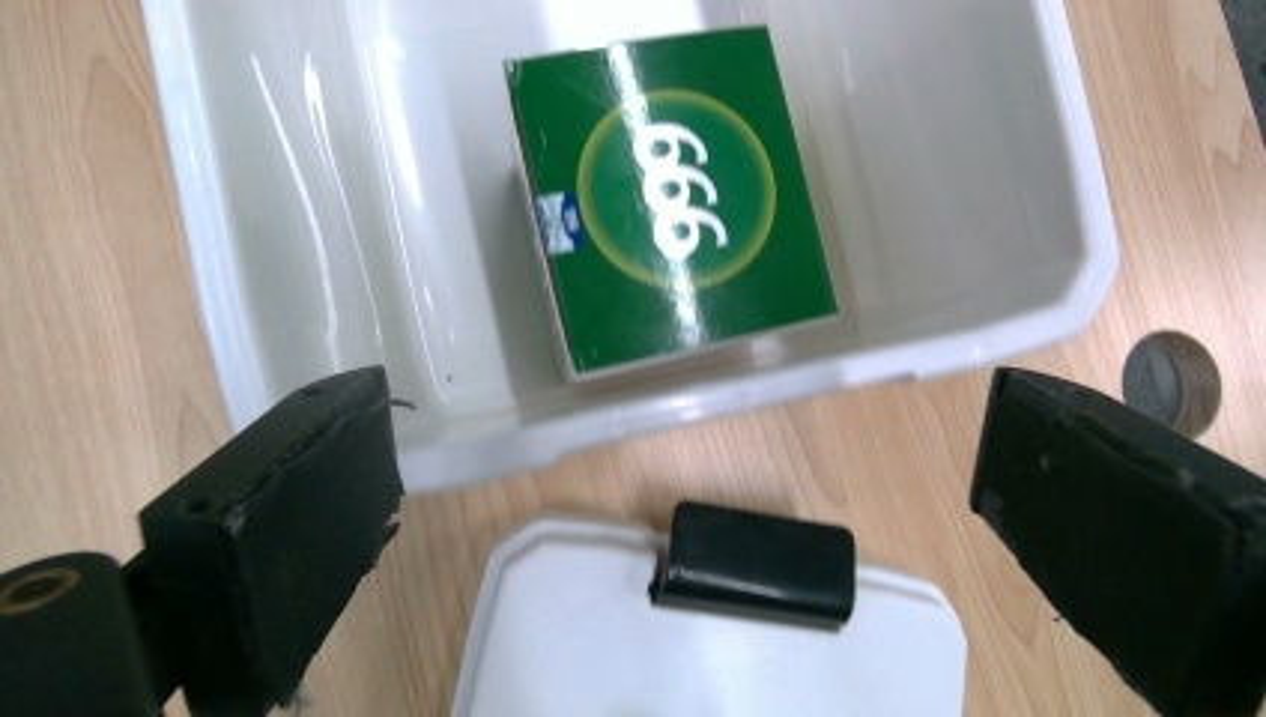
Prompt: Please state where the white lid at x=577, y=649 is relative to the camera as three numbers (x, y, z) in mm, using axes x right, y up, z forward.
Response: (-18, -98, 217)

